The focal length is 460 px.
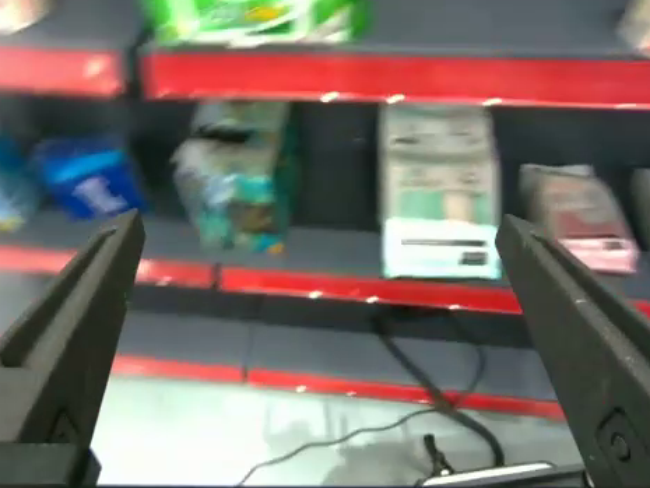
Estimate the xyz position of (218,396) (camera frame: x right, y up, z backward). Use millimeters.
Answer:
(-260, -372, -1095)

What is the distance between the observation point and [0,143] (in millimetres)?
736

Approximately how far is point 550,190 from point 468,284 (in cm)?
22.5

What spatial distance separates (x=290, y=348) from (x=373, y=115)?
1.756 feet

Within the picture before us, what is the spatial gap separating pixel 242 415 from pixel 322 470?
221 mm

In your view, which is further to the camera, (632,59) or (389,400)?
(389,400)

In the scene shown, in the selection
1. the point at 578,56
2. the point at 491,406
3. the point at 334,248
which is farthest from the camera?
the point at 491,406

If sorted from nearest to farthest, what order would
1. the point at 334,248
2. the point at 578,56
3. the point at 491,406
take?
1. the point at 578,56
2. the point at 334,248
3. the point at 491,406

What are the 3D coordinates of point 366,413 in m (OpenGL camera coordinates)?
(0.097, -0.401, -1.089)

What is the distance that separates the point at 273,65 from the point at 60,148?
0.488m

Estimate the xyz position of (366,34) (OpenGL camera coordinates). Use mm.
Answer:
(38, 196, -434)

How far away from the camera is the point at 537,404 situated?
39.77 inches

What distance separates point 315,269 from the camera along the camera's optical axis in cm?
73.6

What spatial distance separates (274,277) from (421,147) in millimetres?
311

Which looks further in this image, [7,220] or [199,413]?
[199,413]

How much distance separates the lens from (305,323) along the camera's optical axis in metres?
1.061

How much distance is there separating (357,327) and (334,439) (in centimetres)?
26.6

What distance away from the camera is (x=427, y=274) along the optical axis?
712 millimetres

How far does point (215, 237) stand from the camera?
73.4 cm

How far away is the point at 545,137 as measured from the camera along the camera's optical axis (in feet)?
2.733

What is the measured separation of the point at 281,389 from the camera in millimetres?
1106

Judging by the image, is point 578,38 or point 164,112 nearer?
point 578,38

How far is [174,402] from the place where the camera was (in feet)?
3.567
